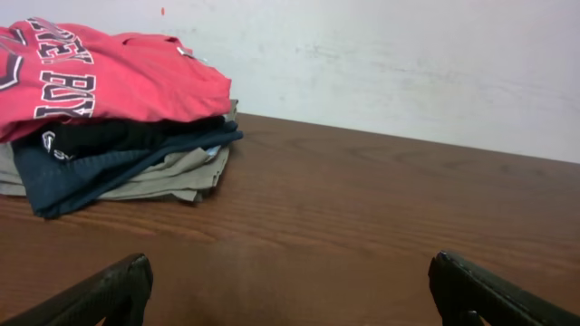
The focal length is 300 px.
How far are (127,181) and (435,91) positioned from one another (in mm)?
568

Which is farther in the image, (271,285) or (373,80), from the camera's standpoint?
(373,80)

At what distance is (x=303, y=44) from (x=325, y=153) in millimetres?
206

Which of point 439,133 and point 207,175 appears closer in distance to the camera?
point 207,175

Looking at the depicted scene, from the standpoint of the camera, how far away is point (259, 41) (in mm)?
537

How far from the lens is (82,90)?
303 millimetres

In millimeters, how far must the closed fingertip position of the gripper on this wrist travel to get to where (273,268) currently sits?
215

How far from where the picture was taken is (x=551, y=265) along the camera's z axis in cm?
37.4

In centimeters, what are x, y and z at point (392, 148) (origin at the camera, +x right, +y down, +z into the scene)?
(20.4, -3.2, 59.8)

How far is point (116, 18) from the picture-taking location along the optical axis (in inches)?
20.26

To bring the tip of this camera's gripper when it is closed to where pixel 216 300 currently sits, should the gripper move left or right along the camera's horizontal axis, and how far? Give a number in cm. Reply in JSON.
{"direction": "left", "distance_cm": 6.6}

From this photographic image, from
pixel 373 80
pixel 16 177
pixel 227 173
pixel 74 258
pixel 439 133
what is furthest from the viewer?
pixel 439 133

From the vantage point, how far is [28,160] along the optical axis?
0.963 ft

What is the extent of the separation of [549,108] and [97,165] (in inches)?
32.39

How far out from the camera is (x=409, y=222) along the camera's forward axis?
15.76 inches

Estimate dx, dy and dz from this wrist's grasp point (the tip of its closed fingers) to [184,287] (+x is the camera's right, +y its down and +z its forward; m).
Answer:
(-0.096, 0.077, 0.167)

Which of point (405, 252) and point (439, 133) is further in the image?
point (439, 133)

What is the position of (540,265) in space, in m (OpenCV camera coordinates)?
(0.315, 0.130, 0.370)

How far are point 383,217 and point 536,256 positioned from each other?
0.205m

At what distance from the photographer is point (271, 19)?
1.700ft

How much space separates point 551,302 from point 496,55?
1.449ft

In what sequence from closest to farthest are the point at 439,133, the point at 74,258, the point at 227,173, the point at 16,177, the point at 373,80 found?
the point at 74,258 < the point at 16,177 < the point at 227,173 < the point at 373,80 < the point at 439,133

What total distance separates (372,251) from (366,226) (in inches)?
1.59

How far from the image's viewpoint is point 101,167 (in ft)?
1.023

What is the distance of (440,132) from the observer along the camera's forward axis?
2.110 ft

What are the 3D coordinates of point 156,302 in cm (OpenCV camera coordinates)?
(-11.5, 11.7, 24.6)

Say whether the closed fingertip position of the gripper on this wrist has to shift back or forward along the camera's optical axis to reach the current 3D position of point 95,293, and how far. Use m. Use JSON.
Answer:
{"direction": "back", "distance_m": 0.026}
